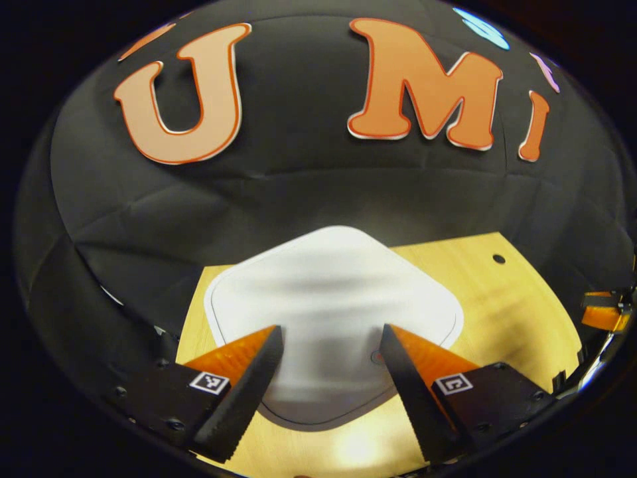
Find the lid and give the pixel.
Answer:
(336, 292)

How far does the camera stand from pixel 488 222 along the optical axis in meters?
0.616

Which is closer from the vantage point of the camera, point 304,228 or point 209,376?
point 209,376

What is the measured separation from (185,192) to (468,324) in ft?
2.562

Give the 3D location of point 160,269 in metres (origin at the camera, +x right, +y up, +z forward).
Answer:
(-0.521, -0.108, 0.555)

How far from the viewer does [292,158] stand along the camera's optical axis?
1.231 ft

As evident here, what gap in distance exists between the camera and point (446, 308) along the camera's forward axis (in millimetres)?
181

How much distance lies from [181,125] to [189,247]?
386 millimetres

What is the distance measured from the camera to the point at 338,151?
372 millimetres

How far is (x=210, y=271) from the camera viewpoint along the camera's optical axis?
678mm

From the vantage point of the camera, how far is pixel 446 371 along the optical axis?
2.75 inches

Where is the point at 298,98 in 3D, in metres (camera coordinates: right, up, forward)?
(-0.036, 0.265, 0.281)

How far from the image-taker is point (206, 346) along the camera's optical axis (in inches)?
17.26

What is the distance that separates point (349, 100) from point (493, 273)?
0.707 m

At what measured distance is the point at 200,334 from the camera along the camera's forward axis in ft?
1.541

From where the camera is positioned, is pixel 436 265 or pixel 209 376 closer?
pixel 209 376

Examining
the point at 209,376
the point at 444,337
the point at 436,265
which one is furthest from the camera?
the point at 436,265

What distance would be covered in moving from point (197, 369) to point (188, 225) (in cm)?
49.5
